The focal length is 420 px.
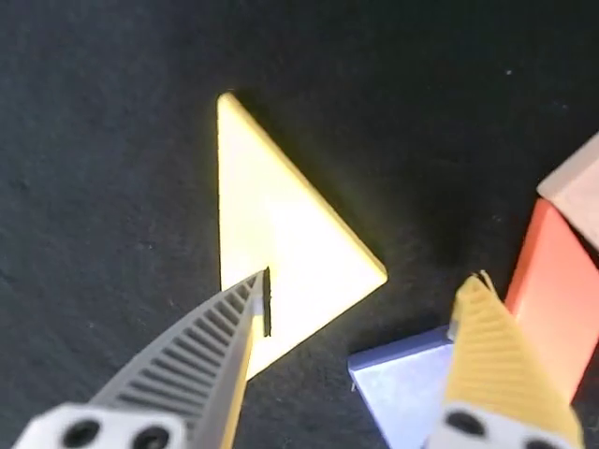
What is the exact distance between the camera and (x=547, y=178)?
0.394 ft

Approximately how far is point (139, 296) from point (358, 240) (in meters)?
0.077

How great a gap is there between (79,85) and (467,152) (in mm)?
113

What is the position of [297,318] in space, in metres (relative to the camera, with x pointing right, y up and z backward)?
(-0.001, -0.031, -0.142)

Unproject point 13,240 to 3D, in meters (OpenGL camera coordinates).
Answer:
(-0.095, -0.005, -0.142)

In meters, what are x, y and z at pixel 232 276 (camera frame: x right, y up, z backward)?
(-0.022, -0.017, -0.139)

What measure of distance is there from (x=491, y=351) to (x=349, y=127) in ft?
0.222

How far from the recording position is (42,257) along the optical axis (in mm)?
143

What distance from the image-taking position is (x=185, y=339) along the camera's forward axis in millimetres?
96

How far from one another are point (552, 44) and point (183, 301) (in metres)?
0.132

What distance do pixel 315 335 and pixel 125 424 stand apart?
8.1 centimetres

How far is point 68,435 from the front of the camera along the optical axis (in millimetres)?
70

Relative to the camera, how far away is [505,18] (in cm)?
10.8

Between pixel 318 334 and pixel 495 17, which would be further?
pixel 318 334

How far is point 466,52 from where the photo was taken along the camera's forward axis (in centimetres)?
11.1

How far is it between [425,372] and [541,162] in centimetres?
7.5

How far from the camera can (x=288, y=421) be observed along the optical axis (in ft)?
0.521

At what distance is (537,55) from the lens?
110 millimetres

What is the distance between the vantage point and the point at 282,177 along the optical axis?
12.4cm

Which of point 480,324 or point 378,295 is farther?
point 378,295
